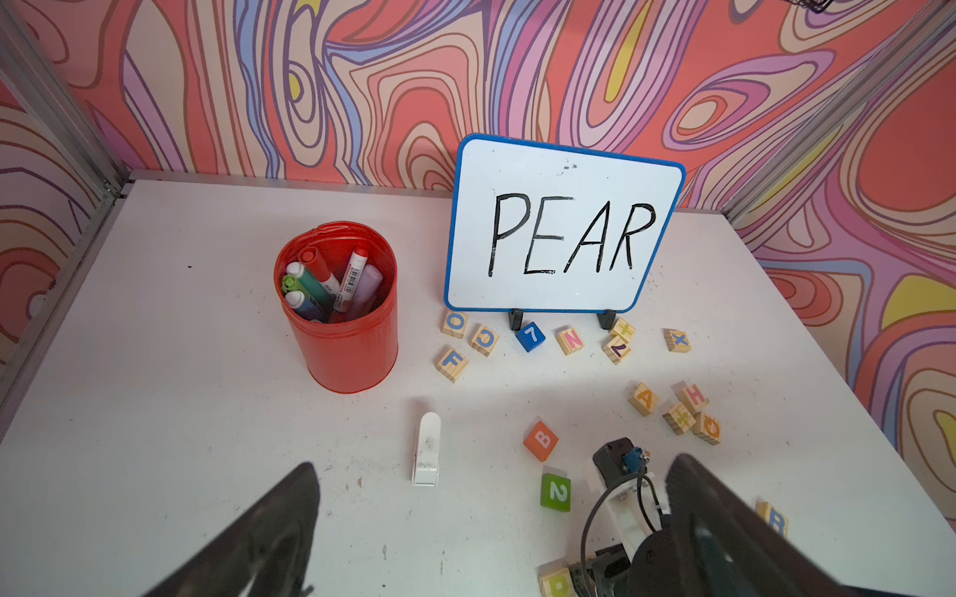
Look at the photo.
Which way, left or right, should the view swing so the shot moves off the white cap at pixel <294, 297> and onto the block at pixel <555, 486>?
right
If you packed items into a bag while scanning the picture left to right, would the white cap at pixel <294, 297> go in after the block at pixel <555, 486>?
no
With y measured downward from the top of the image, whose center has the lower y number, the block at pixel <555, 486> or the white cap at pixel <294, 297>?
the white cap
